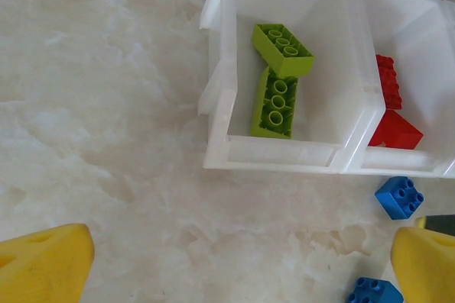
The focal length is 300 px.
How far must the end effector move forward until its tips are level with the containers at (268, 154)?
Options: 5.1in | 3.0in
5.1in
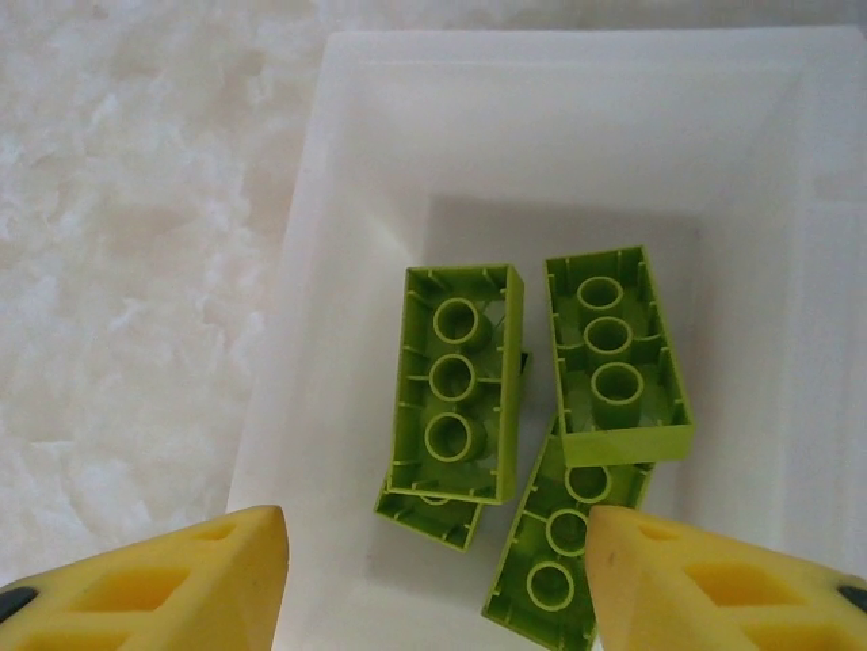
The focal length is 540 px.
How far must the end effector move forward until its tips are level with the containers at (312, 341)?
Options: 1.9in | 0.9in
1.9in
